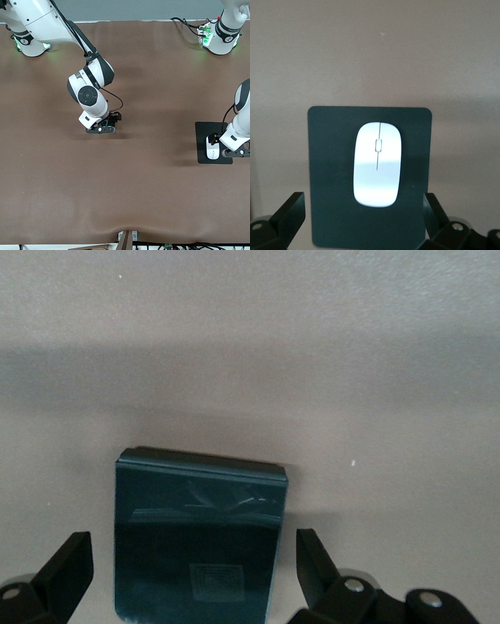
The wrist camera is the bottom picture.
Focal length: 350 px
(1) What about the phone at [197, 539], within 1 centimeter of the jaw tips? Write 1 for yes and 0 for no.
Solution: 0
